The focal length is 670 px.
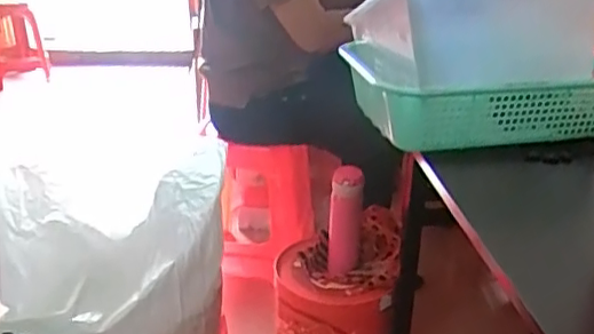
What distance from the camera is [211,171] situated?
0.970 m

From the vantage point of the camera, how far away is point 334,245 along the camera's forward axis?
132.3cm

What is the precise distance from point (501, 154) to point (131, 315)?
53.4 centimetres

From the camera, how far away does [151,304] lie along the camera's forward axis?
34.54 inches

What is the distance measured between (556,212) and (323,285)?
1.618 ft

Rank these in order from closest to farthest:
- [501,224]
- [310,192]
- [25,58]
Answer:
[501,224]
[310,192]
[25,58]

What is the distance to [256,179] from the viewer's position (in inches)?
72.26

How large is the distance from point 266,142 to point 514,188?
32.87 inches

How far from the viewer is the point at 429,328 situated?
1.681 meters

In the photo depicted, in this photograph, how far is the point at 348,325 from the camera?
1.243 metres

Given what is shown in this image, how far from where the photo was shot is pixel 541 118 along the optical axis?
91.2cm

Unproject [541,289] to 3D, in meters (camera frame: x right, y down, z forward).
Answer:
(0.376, 0.189, 1.015)

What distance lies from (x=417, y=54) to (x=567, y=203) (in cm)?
30.1

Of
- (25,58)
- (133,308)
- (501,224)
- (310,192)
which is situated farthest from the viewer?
(25,58)

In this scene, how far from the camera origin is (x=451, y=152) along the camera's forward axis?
914 millimetres

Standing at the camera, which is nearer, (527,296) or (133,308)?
(133,308)

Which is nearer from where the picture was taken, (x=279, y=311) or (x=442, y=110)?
(x=442, y=110)

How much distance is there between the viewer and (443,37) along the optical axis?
3.070ft

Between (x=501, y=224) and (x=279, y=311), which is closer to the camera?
(x=501, y=224)

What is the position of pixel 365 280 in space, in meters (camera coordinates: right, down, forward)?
(0.130, 0.215, 1.265)

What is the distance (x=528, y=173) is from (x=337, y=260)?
0.505 metres

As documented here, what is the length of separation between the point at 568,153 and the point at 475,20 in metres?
0.226

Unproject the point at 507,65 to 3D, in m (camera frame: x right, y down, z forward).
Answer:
(0.321, -0.154, 1.013)
